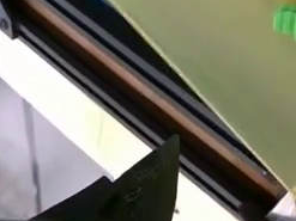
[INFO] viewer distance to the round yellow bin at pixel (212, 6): 6.6 inches
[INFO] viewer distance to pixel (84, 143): 16.3 inches
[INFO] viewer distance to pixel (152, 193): 3.1 inches
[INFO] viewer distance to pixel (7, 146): 141.4 inches
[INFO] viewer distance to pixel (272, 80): 6.4 inches
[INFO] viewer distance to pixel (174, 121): 10.5 inches
